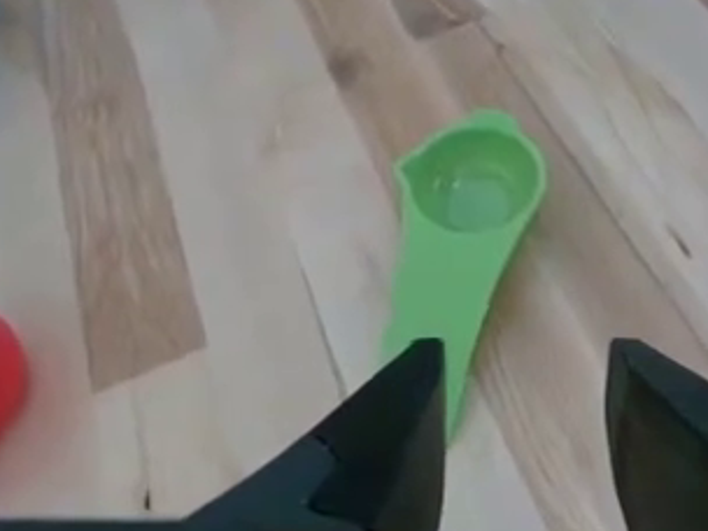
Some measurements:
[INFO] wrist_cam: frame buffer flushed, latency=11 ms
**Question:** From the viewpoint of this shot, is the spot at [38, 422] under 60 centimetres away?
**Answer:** yes

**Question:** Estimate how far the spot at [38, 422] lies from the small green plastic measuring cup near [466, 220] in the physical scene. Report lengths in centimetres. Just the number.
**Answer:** 17.7

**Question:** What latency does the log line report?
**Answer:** 11 ms

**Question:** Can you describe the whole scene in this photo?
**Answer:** A green plastic scoop with a round bowl and a flat, wide handle lies on a light wooden surface. Dark gripper fingers reach in from the bottom of the view, one on each side of the handle's lower end. Part of a rounded red object shows at the left edge.

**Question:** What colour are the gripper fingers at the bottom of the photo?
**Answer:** Black

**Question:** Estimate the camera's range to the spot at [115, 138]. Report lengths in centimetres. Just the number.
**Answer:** 37.4

